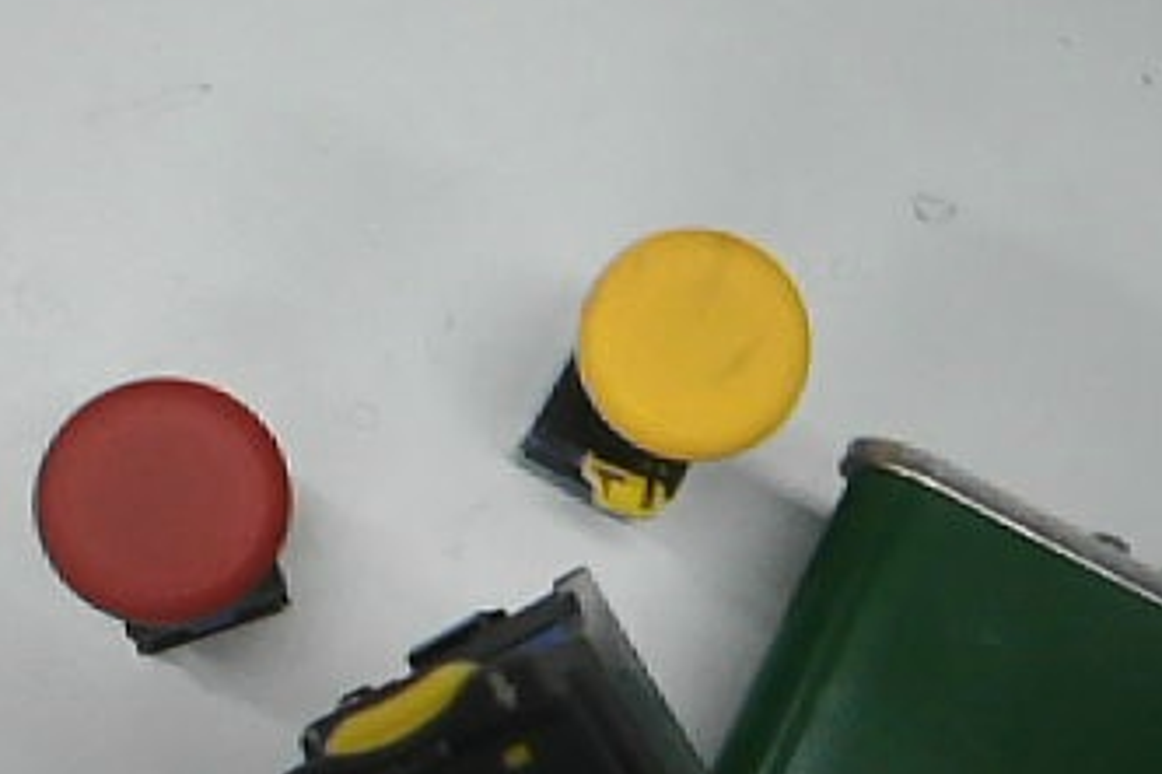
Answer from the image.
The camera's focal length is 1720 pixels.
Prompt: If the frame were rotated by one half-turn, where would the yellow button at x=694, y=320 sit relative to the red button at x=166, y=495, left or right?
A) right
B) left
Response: B

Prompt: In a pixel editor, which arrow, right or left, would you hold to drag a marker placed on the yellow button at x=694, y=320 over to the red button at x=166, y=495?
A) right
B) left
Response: B

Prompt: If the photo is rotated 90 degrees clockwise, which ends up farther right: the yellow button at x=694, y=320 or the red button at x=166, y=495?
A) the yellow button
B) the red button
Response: A

